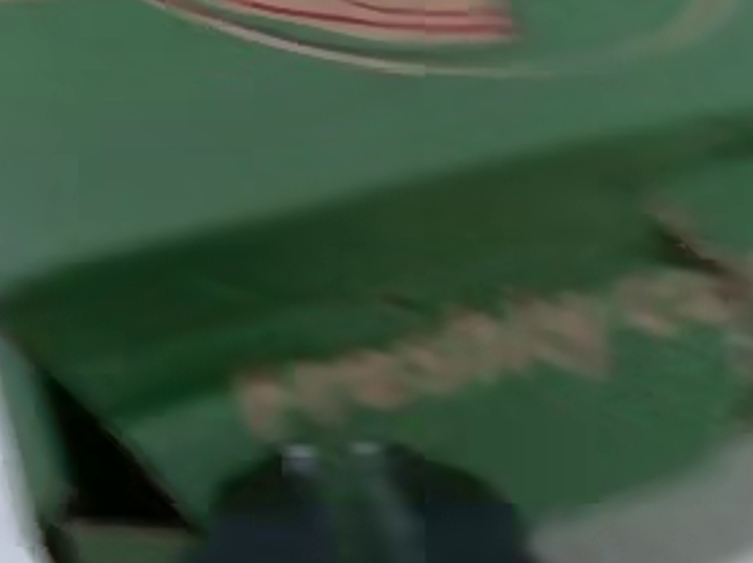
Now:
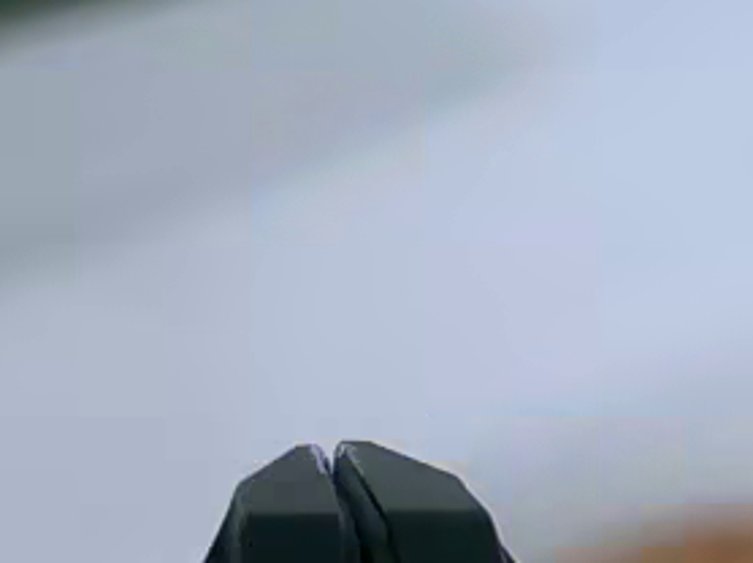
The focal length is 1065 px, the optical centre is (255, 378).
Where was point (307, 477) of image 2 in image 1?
on the gripper
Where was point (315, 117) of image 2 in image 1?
out of view
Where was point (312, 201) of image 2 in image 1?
out of view
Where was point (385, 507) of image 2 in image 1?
on the gripper
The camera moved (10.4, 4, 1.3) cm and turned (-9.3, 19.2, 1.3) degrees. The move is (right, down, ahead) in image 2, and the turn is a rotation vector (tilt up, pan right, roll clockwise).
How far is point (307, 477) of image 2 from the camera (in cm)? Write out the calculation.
In image 1: it moves with the camera, so can't triangulate
Estimated depth ≈ 8.4 cm
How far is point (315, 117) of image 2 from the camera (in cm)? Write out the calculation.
In image 1: out of view, so can't triangulate
Estimated depth ≈ 20.1 cm
